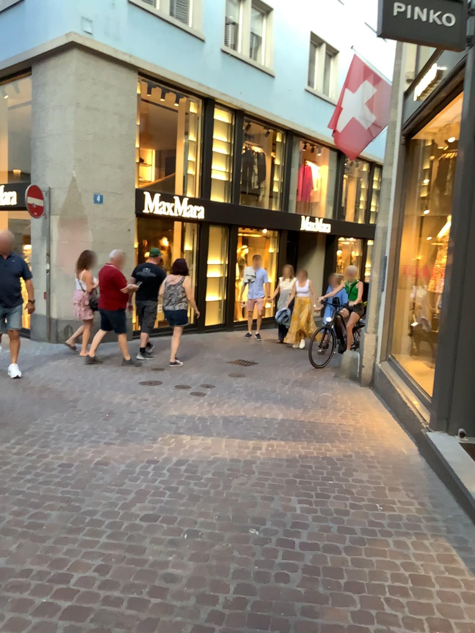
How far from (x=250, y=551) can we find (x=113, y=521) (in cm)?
75

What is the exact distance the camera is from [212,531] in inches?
108

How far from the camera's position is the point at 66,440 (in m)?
4.06

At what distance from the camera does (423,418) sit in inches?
179

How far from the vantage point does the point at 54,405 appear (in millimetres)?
4957

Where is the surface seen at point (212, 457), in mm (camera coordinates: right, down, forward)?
(-174, 1080, 3869)

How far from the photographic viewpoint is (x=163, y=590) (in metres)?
2.21

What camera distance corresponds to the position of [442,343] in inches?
162

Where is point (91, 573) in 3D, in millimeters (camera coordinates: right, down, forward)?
(-631, 1149, 2305)

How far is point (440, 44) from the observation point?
12.4ft

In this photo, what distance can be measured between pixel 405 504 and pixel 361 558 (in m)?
0.78

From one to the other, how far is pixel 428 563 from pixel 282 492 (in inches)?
39.5

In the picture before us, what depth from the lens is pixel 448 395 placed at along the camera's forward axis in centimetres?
403

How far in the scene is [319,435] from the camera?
4.53 metres

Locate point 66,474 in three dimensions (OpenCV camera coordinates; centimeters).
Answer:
(-109, 106, 340)

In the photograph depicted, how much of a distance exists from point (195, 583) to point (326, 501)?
3.75 feet
